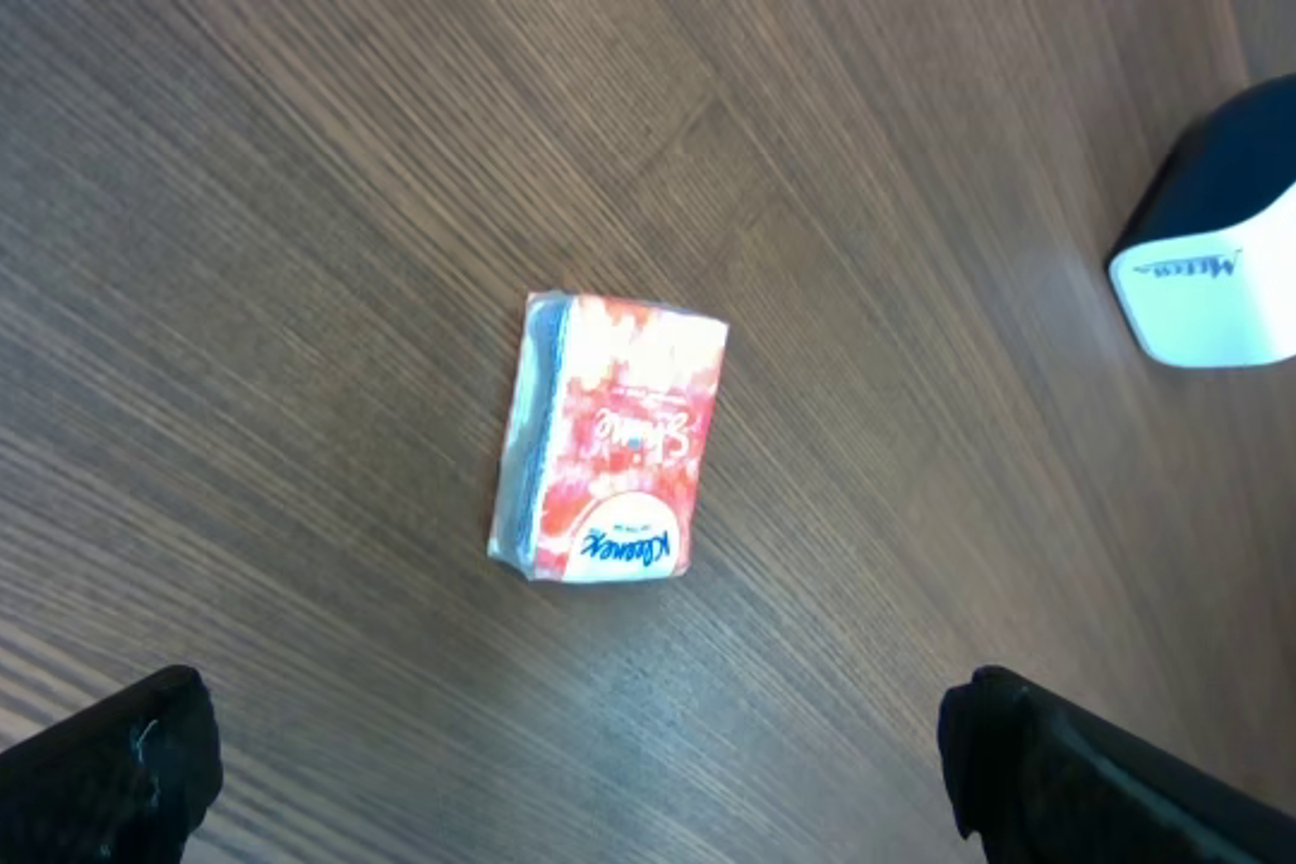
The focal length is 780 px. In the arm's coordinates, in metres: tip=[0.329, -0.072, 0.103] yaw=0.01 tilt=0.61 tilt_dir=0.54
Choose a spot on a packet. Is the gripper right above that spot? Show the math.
Packet: at (620, 363)
Where the gripper would land: (344, 501)
Offset right in the picture ≈ 0.063 m
Offset up in the picture ≈ 0.035 m
Picture right, in the arm's axes = (cos(yaw), sin(yaw)) = (cos(0.01), sin(0.01)) = (1.000, 0.010)
Picture up, in the arm's axes = (-sin(yaw), cos(yaw)) = (-0.010, 1.000)
Move = offset right * picture right + offset up * picture up = 0.063 * (1.000, 0.010) + 0.035 * (-0.010, 1.000) = (0.063, 0.036) m
New position = tip + move = (0.329, -0.072) + (0.063, 0.036) = (0.392, -0.036) m
Length of the move = sqrt(0.063^2 + 0.036^2) = 0.073 m
Lined up (within 0.02 m)? 0.073 >= 0.02, so no
